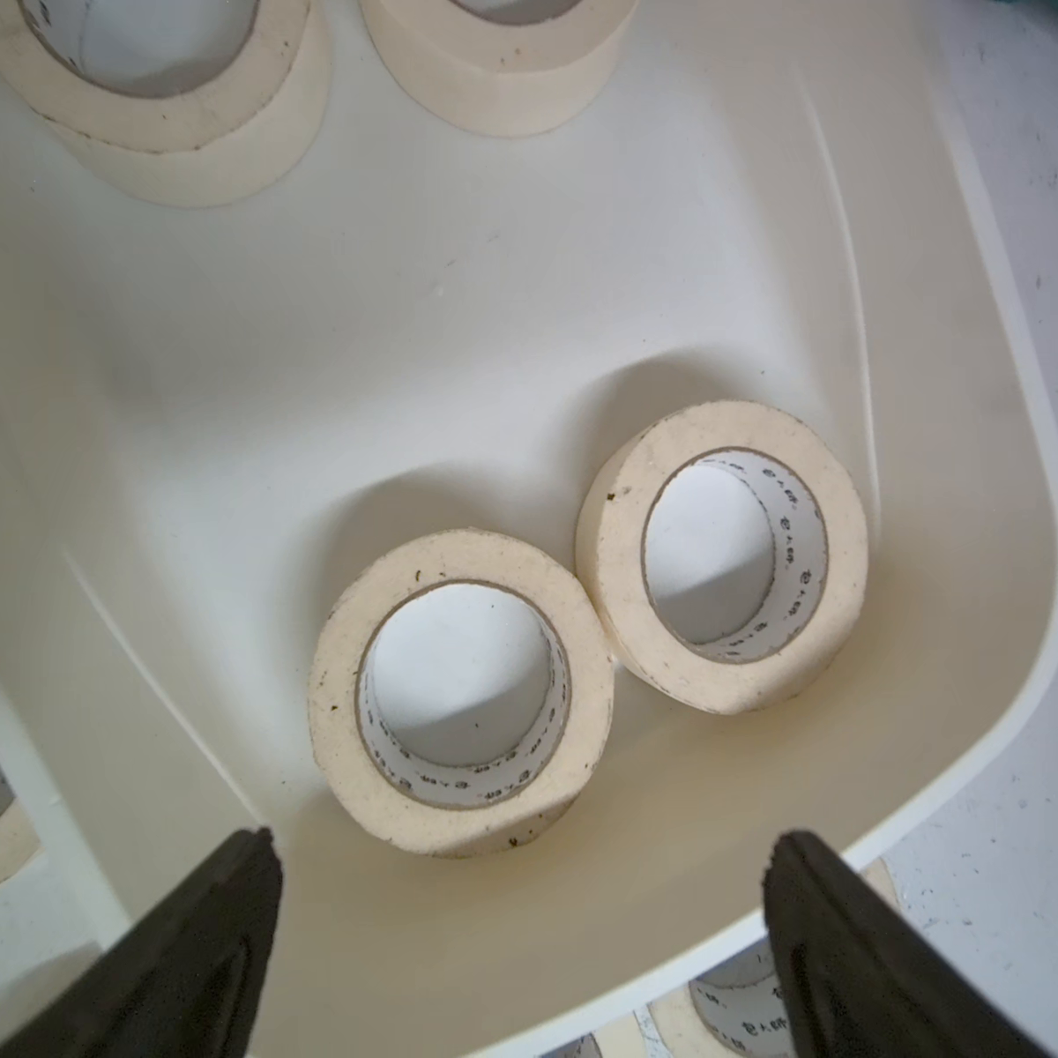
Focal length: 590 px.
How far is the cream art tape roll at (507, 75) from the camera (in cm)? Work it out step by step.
Actual span: about 9.2 cm
Edges: (388, 68), (614, 68)
Span in pixels = 614 - 388 = 226 px
Distance from the camera = focal length * actual span / span in pixels = 590 * 9.2 / 226 = 24.0 cm
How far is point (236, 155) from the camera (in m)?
0.219
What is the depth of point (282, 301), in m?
0.243
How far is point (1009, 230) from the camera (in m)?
0.290
